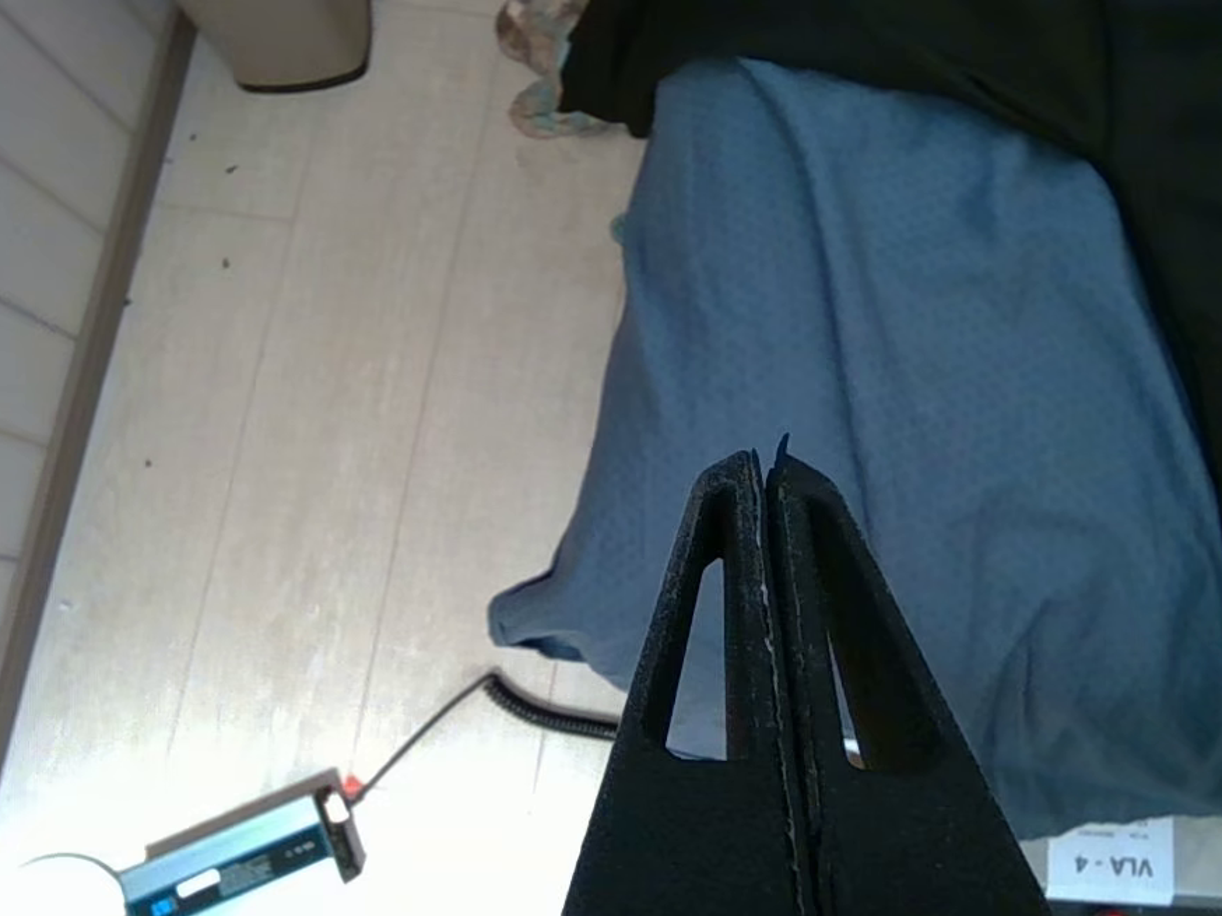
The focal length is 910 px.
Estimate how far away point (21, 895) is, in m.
1.056
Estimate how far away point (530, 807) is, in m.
1.033
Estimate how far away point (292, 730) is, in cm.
106.5
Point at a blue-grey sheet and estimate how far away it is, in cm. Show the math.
Position in the image: (888, 305)
Opposite edges: (614, 348), (1221, 547)
Size in pixels = √((1221 - 614)² + (547 - 348)²) = 639 px
Real size ≈ 34.0 cm
Depth = focal length × real size / size in pixels = 910 × 34.0 / 639 = 48.4 cm
